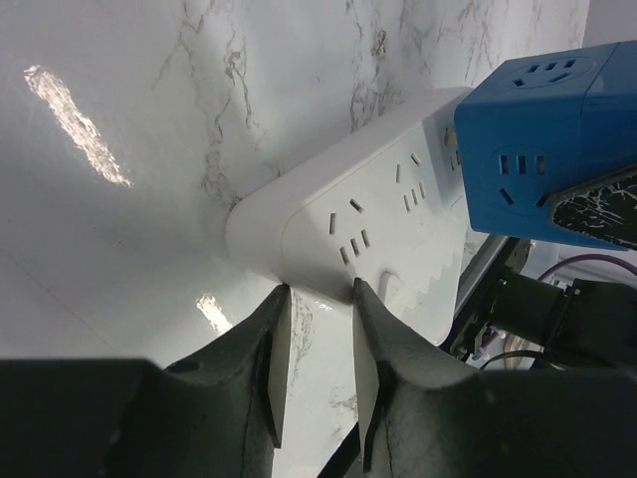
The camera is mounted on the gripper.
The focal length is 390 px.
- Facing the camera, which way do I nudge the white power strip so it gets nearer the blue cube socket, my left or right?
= left
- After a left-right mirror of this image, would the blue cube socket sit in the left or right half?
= left
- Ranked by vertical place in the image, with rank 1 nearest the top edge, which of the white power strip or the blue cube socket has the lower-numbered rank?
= the blue cube socket
